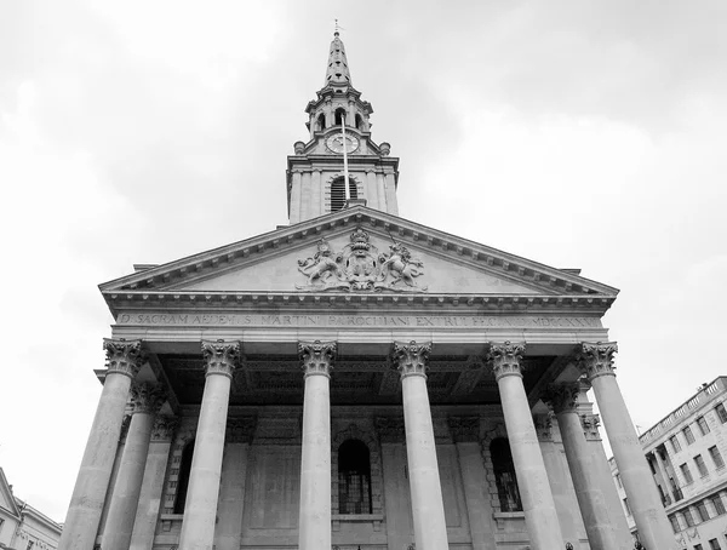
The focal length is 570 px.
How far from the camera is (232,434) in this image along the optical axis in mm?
25078

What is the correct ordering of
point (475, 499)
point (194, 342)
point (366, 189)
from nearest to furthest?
point (194, 342), point (475, 499), point (366, 189)

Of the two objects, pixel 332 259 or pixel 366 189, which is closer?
pixel 332 259

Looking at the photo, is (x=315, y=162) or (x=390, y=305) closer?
(x=390, y=305)

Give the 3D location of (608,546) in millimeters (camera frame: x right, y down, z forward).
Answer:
(9013, 9992, 20844)

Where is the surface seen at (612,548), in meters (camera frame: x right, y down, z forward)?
(9.13, 10.01, 20.80)

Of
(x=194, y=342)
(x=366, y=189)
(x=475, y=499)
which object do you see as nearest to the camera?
(x=194, y=342)

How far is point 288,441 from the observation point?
83.4 ft

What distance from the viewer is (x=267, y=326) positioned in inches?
824

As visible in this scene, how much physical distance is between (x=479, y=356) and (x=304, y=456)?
7987 mm

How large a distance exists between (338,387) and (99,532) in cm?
1213

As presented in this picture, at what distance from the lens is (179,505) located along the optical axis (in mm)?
24188

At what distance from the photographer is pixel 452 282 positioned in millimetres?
22734

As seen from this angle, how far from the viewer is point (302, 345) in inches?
805

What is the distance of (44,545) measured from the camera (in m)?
49.7

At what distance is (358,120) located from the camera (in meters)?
47.0

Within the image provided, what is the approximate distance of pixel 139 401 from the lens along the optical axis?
22828 mm

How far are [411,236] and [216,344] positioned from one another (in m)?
9.02

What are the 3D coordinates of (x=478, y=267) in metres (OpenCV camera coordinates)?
(4.67, -0.32, 23.12)

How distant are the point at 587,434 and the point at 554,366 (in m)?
6.16

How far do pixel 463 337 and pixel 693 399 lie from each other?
31.0 meters

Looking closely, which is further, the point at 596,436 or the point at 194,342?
the point at 596,436

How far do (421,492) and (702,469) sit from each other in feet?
111
